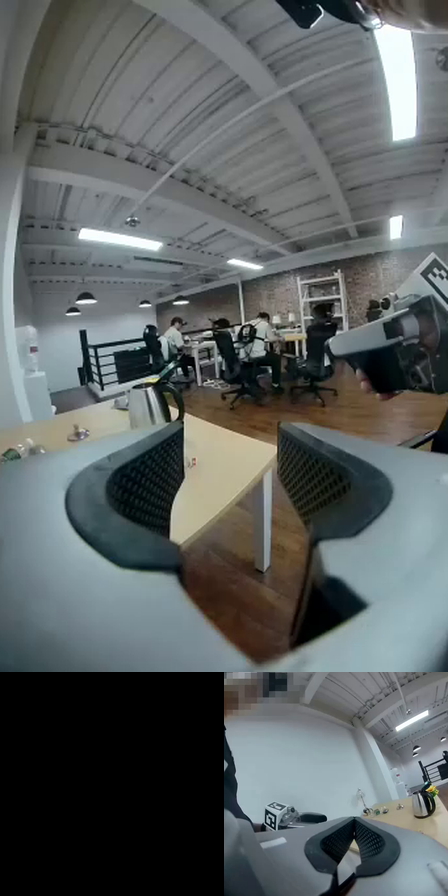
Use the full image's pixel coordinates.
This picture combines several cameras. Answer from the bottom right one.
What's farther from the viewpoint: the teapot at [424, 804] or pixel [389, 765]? Pixel [389, 765].
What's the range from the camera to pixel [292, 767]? 80 centimetres.
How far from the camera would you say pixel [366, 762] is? 162 centimetres.
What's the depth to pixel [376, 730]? 236 centimetres.
